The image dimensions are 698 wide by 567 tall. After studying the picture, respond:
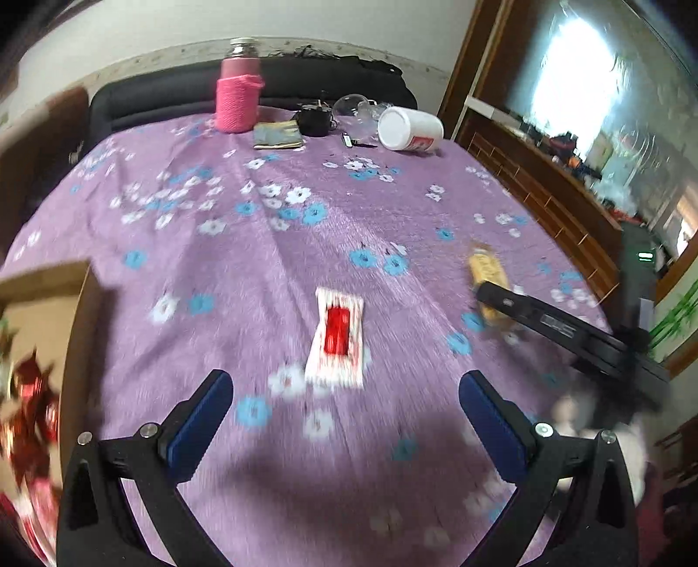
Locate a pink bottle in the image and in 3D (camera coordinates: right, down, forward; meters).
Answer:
[239, 92], at (-0.181, -0.339, 0.332)

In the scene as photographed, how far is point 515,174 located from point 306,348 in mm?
1135

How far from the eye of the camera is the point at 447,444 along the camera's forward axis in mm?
156

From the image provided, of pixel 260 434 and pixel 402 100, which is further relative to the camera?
pixel 402 100

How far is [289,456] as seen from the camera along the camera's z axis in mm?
135

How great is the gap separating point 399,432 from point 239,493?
108 mm

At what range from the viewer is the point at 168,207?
0.24 m

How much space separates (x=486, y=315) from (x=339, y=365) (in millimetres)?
137

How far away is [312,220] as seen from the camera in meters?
0.26

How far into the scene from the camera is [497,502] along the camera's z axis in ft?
0.42

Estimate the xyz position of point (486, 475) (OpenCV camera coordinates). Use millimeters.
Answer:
(101, 132, 142)

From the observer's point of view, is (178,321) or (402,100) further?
(402,100)

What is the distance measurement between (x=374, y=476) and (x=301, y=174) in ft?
1.11

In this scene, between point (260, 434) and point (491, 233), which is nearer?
point (260, 434)

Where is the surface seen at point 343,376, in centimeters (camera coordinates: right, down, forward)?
(-0.2, 5.6, 17.5)

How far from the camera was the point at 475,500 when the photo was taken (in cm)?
12.9

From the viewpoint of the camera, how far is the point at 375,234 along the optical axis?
0.26 meters

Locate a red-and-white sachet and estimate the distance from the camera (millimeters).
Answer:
[337,338], 185 millimeters

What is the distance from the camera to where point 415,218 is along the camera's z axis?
31.0 centimetres
